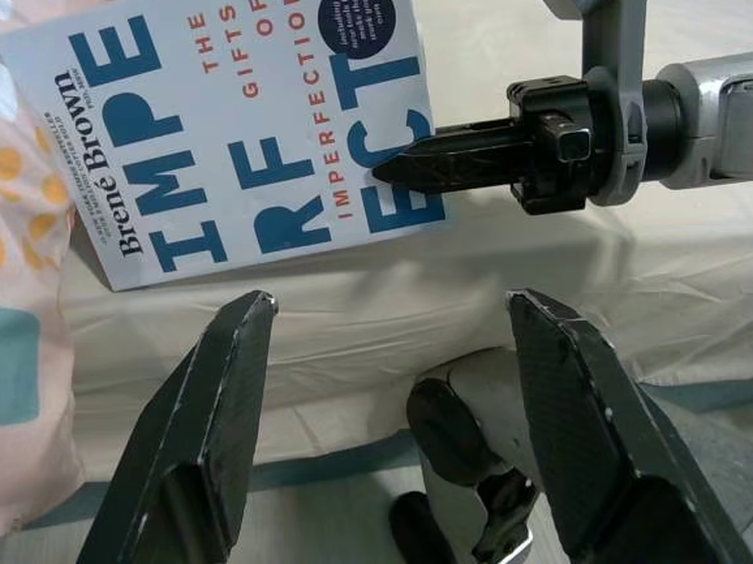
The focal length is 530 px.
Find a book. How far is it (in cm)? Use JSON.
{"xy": [223, 107], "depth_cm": 25.6}
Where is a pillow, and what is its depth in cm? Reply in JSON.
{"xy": [3, 459], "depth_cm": 20.9}
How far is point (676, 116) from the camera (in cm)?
24.0
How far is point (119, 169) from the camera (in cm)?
27.1
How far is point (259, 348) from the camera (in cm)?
10.0
